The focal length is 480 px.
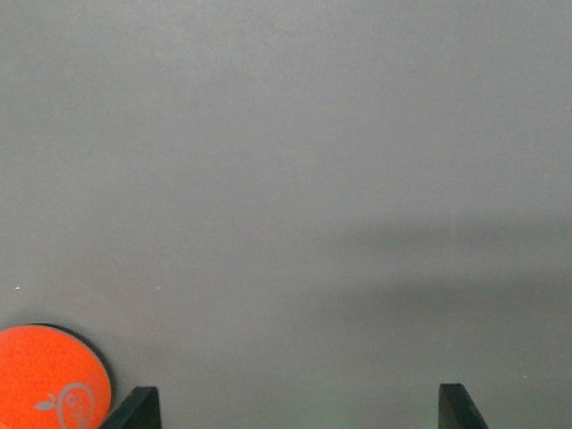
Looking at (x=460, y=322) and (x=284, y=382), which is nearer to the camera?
(x=460, y=322)

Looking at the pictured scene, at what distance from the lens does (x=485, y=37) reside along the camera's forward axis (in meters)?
0.512

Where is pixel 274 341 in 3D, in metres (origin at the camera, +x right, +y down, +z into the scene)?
(-0.014, 0.169, 0.631)

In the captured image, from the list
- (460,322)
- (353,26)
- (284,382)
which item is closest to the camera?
(353,26)

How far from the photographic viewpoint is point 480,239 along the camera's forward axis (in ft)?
1.867

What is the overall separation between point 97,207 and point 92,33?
19.9cm

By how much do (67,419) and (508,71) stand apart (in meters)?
0.640

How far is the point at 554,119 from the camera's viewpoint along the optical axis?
1.725 ft

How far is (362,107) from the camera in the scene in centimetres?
54.5

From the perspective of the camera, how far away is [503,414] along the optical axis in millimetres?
627

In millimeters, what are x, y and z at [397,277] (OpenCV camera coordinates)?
(142, 80, 592)

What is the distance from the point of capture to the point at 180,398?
0.667 meters

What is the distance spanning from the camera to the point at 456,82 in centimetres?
52.8

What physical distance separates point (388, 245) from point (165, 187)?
0.280 metres

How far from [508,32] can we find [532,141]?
0.412ft

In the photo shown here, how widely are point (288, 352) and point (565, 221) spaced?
39.0 centimetres

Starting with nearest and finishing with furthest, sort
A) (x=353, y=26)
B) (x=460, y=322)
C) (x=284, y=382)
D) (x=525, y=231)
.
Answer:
(x=353, y=26)
(x=525, y=231)
(x=460, y=322)
(x=284, y=382)

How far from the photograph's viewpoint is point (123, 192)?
0.599m

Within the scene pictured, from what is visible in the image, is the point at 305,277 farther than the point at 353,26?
Yes

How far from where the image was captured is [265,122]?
22.07 inches

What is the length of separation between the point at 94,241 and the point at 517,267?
53.3 centimetres

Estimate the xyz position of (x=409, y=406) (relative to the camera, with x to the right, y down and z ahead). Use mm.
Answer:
(171, 267, 638)
